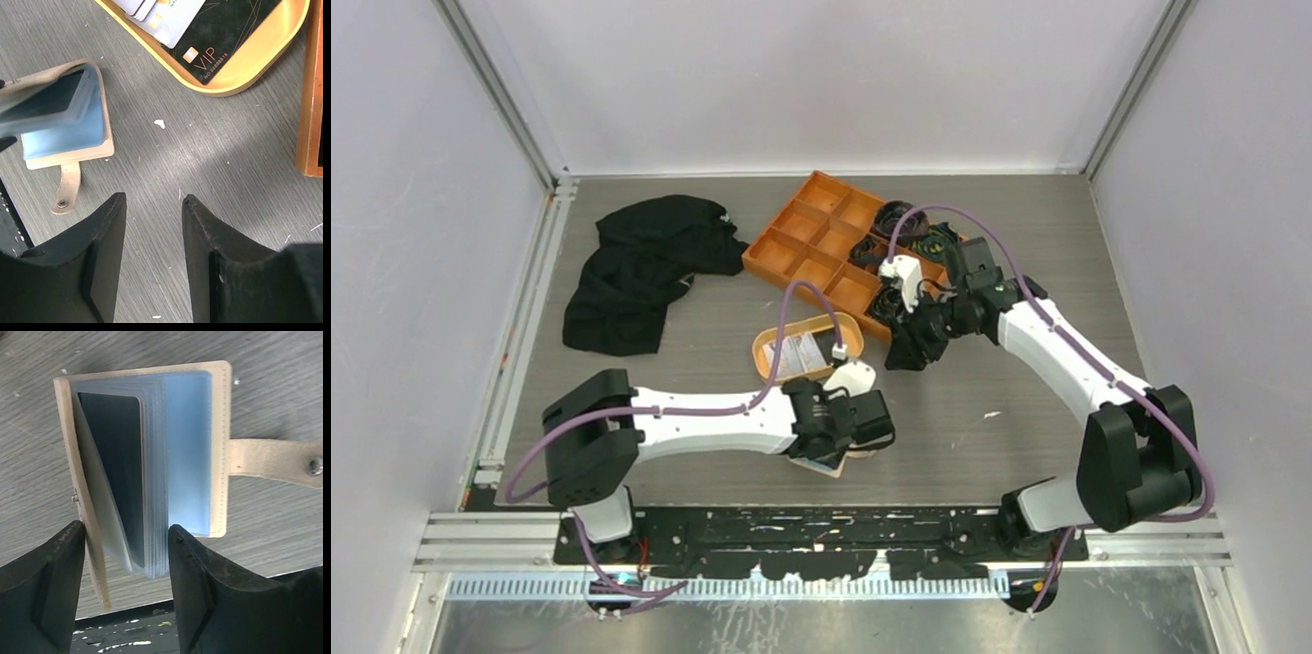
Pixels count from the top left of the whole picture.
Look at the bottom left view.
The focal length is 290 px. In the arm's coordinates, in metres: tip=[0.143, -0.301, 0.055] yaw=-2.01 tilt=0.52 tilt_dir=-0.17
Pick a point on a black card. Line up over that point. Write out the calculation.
Black card: pixel (113, 460)
Going straight down, the gripper lands at: (124, 529)
Error right in the image ≈ -0.004 m
Error up in the image ≈ 0.037 m
Image right, in the arm's axes = (cos(yaw), sin(yaw)) = (cos(-2.01), sin(-2.01)) = (-0.425, -0.905)
Image up, in the arm's axes = (-sin(yaw), cos(yaw)) = (0.905, -0.425)
Move = error right × image right + error up × image up = -0.004 × (-0.425, -0.905) + 0.037 × (0.905, -0.425) = (0.035, -0.012) m
Target = tip + move = (0.143, -0.301) + (0.035, -0.012) = (0.178, -0.313) m
Distance to move = √(0.035² + (-0.012)²) = 0.037 m
Lined up to begin with (within 0.02 m)? 0.037 ≥ 0.02, so no
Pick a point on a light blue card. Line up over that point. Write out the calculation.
Light blue card: pixel (189, 452)
Going straight down, the gripper lands at: (124, 529)
Error right in the image ≈ 0.032 m
Error up in the image ≈ 0.034 m
Image right, in the arm's axes = (cos(yaw), sin(yaw)) = (cos(-2.01), sin(-2.01)) = (-0.425, -0.905)
Image up, in the arm's axes = (-sin(yaw), cos(yaw)) = (0.905, -0.425)
Move = error right × image right + error up × image up = 0.032 × (-0.425, -0.905) + 0.034 × (0.905, -0.425) = (0.017, -0.043) m
Target = tip + move = (0.143, -0.301) + (0.017, -0.043) = (0.160, -0.344) m
Distance to move = √(0.017² + (-0.043)²) = 0.046 m
Lined up to begin with (within 0.02 m)? 0.046 ≥ 0.02, so no
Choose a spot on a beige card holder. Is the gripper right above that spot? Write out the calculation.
Beige card holder: pixel (217, 452)
Going straight down, the gripper lands at: (124, 529)
Error right in the image ≈ 0.047 m
Error up in the image ≈ 0.033 m
Image right, in the arm's axes = (cos(yaw), sin(yaw)) = (cos(-2.01), sin(-2.01)) = (-0.425, -0.905)
Image up, in the arm's axes = (-sin(yaw), cos(yaw)) = (0.905, -0.425)
Move = error right × image right + error up × image up = 0.047 × (-0.425, -0.905) + 0.033 × (0.905, -0.425) = (0.010, -0.057) m
Target = tip + move = (0.143, -0.301) + (0.010, -0.057) = (0.153, -0.358) m
Distance to move = √(0.010² + (-0.057)²) = 0.058 m
Lined up (within 0.02 m)? 0.058 ≥ 0.02, so no
